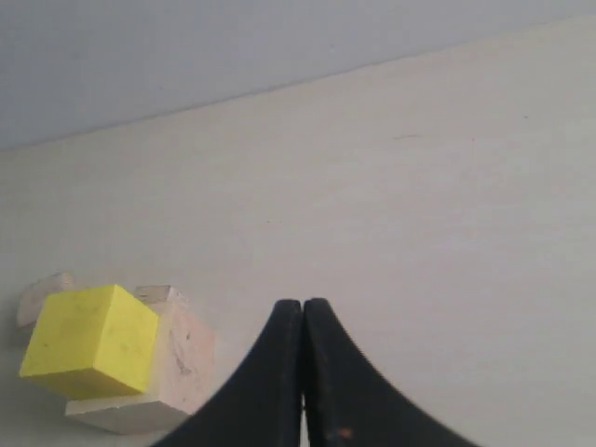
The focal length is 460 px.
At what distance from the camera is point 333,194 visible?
19.17 inches

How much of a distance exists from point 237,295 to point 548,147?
0.329 meters

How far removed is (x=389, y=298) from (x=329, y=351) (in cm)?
32.4

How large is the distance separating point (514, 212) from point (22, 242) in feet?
1.912

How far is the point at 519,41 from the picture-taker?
532 mm

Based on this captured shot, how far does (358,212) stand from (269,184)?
116 millimetres

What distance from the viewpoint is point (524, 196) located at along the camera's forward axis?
41.5 cm

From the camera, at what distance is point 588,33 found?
1.662 feet

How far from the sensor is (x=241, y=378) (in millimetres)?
80

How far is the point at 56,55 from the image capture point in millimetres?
603

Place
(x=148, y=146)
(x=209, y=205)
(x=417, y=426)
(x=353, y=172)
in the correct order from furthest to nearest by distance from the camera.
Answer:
(x=148, y=146), (x=209, y=205), (x=353, y=172), (x=417, y=426)

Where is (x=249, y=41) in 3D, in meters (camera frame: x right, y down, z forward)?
(-0.059, -0.204, 0.574)

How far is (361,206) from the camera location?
0.466 meters

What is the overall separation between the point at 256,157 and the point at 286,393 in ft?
1.619

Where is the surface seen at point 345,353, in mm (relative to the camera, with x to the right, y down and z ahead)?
(9, 28, 88)

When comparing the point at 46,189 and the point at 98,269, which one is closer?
the point at 98,269

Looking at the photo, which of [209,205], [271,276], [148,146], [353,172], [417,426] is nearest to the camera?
[417,426]

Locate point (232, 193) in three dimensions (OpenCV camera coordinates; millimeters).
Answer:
(-75, -14, 535)

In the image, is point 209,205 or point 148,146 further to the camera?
point 148,146

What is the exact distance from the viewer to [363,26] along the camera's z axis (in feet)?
1.810

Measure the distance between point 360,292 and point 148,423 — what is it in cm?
20.6

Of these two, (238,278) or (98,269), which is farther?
(98,269)

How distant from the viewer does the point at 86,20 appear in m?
0.558
